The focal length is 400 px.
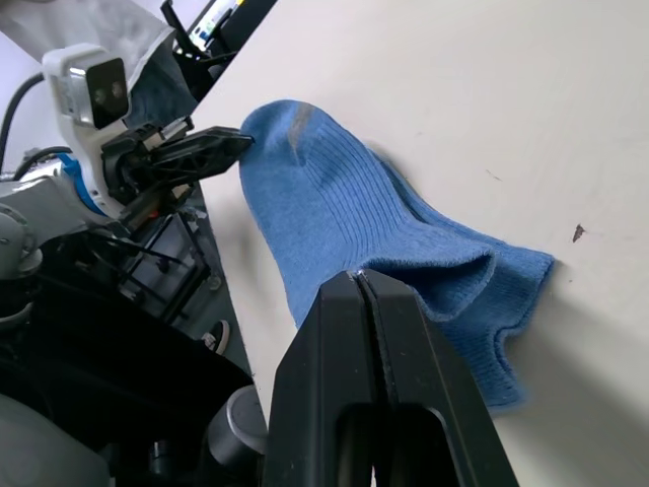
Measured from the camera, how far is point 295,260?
22.5 cm

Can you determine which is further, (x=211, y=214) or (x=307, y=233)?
(x=211, y=214)

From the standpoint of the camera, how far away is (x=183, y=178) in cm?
27.7

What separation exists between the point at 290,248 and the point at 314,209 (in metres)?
0.026

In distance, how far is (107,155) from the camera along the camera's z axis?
0.269 meters

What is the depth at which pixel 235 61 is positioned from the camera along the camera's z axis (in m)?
0.629

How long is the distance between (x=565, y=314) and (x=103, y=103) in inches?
11.30

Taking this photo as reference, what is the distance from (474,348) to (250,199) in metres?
0.173

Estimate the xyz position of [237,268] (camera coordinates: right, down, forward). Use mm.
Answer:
(-67, 21, 307)

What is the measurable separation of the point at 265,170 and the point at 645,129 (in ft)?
0.633

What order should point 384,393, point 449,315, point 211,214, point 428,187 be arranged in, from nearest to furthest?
point 384,393
point 449,315
point 428,187
point 211,214

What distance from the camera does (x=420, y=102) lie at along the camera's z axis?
0.240 meters

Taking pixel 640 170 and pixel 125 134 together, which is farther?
pixel 125 134

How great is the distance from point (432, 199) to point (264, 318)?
12.9 cm

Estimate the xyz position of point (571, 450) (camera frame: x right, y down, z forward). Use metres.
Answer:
(0.071, 0.060, 0.113)

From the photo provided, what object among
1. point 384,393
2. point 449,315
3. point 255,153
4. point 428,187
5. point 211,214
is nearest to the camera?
point 384,393

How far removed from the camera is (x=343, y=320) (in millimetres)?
70

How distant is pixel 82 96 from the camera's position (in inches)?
9.70

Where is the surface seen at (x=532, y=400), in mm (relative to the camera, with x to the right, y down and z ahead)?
(66, 50, 124)

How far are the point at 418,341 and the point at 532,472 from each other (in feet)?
0.279

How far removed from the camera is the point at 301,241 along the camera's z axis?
8.91 inches

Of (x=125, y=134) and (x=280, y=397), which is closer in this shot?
(x=280, y=397)

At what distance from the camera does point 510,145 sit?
0.584 ft
